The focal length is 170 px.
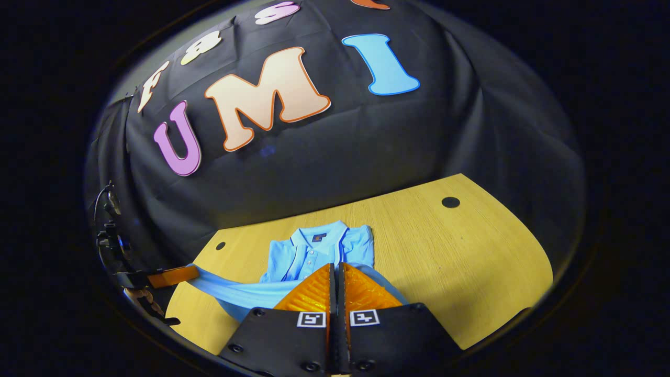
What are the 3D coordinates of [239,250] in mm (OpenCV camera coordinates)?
(-321, 218, 464)

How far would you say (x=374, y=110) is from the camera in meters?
0.40

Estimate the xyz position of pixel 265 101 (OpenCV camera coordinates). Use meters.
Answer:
(-0.196, -0.289, 0.376)

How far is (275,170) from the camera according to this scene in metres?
0.48

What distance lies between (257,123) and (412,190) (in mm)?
521

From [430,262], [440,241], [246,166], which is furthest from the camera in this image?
[246,166]

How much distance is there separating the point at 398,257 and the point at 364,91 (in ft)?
1.56

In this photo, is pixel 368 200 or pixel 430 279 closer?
pixel 430 279

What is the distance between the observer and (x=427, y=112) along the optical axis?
1.319ft

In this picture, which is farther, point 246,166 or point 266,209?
point 266,209

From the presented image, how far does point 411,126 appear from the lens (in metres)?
0.42

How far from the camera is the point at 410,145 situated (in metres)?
0.46

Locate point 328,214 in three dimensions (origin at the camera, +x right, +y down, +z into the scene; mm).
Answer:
(-20, 80, 523)

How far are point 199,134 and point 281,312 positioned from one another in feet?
2.03

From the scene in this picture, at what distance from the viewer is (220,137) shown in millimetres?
418

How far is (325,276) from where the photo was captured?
0.11m

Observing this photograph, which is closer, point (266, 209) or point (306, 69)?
point (306, 69)

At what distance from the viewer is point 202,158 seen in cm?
42.6

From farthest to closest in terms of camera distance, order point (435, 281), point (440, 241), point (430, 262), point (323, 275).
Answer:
point (440, 241) → point (430, 262) → point (435, 281) → point (323, 275)

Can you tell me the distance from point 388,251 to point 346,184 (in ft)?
0.87

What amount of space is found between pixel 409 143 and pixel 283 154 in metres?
0.38

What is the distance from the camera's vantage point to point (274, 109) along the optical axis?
0.39 metres

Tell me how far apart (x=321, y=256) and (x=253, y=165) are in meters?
0.36
